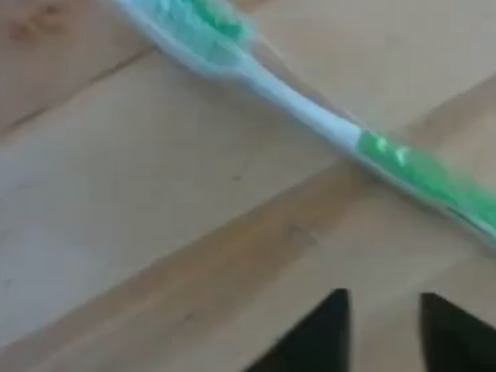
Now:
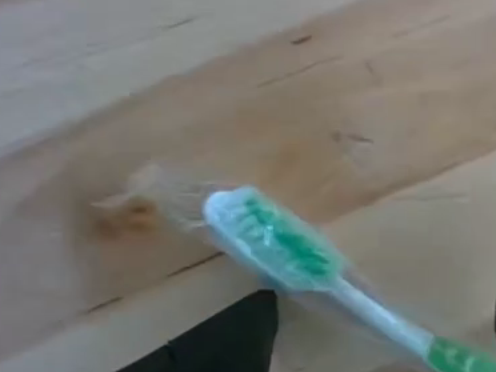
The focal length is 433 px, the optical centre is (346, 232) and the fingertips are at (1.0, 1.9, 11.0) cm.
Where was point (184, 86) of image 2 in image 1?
out of view
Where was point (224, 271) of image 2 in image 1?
[156, 72]
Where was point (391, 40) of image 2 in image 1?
out of view
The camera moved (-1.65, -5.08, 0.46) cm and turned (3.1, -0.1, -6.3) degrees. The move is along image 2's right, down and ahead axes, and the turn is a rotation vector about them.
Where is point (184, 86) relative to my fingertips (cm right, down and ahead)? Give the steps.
In image 1: out of view, so can't triangulate
Depth: about 9.8 cm
Right of the camera = (x - centre x) * depth / focal length = (184 - 346) * 9.8 / 433 = -3.7 cm
Down from the camera = (y - centre y) * depth / focal length = (86 - 232) * 9.8 / 433 = -3.3 cm
From the fingertips = (right, down, depth) - fingertips = (-3.7, -3.3, 9.8) - (1.0, 1.9, 11.0) = (-4.7, -5.2, -1.2) cm
Is that point where the fingertips would close? no
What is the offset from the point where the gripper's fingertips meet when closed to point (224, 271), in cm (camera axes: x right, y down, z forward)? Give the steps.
In image 1: (156, 72)
Lens distortion: small
Corrected for the turn = (156, 72) rotated by (-3.1, 0.1, 6.3) degrees = (178, 79)
Disparity in y = 79 - 271 = -192 px
Pixels from centre = 79 - 232 = -153 px
Depth = (focal length * move down - pixels from centre * move ahead) / disparity = (433 * (-5.08) - (-153) * 0.46) / (-192) = (-2199.64 - (-70.38)) / (-192) = -2129.26 / (-192) = 11.1 cm
Right of the camera = (x - centre x) * depth / focal length = (224 - 346) * 11.1 / 433 = -3.1 cm
Down from the camera = (y - centre y) * depth / focal length = (271 - 232) * 11.1 / 433 = 1.0 cm
From the fingertips = (right, down, depth) - fingertips = (-3.1, 1.0, 11.1) - (1.0, 1.9, 11.0) = (-4.1, -0.9, 0.1) cm
Is that point where the fingertips would close? maybe
